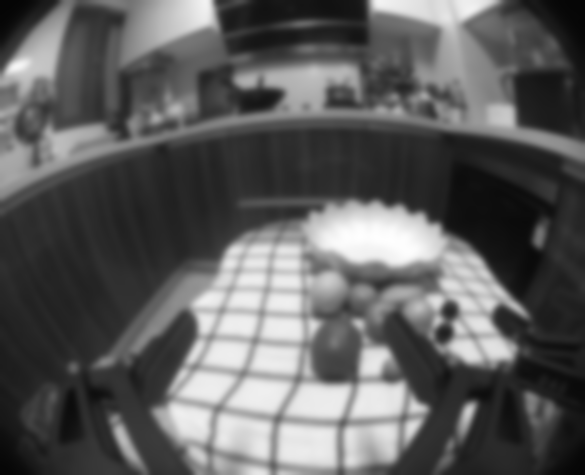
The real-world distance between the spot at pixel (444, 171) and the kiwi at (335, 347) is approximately 98.6 centimetres.
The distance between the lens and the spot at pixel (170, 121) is 120.5 centimetres.
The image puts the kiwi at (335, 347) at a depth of 20.4 centimetres.
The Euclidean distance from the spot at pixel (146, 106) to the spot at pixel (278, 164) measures 110.8 centimetres.
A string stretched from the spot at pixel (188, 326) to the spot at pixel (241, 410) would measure 15.6 centimetres.
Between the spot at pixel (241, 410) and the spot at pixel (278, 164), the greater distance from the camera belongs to the spot at pixel (278, 164).
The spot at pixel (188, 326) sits 9.2 centimetres from the camera.
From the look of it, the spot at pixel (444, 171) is 79.6 centimetres from the camera.
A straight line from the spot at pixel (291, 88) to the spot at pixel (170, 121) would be 85.0 centimetres long.
